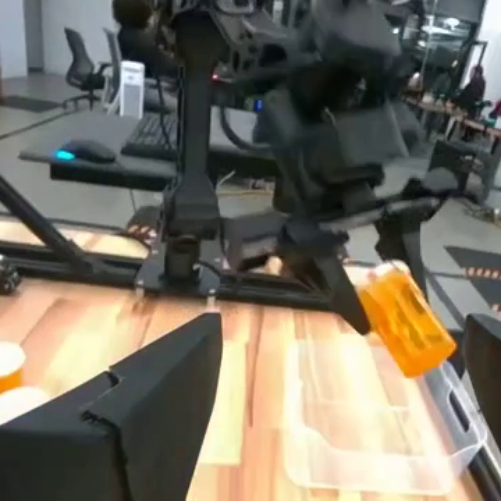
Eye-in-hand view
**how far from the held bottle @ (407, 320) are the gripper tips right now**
roughly 7.4 inches

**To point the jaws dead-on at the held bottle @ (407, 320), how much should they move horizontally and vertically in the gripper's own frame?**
right: 2.1 inches; down: 3.4 inches

